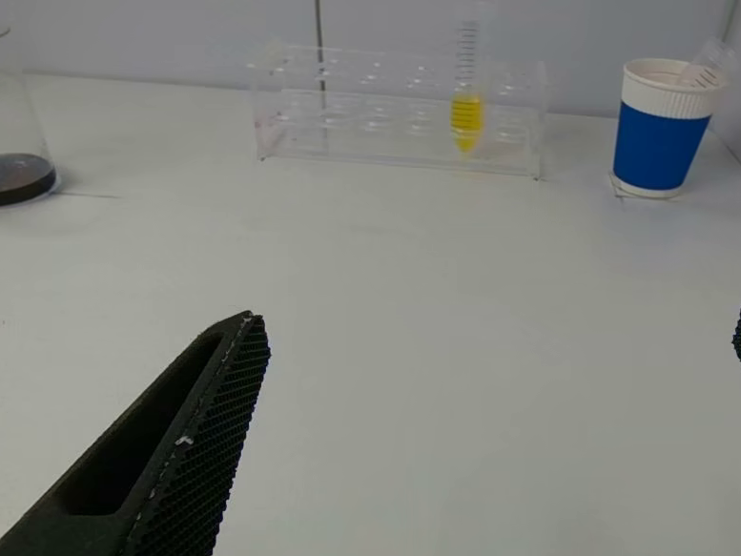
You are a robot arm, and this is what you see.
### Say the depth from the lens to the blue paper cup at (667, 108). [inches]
17.8 in

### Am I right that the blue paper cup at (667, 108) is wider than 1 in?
yes

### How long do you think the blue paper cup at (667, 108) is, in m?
0.110 m

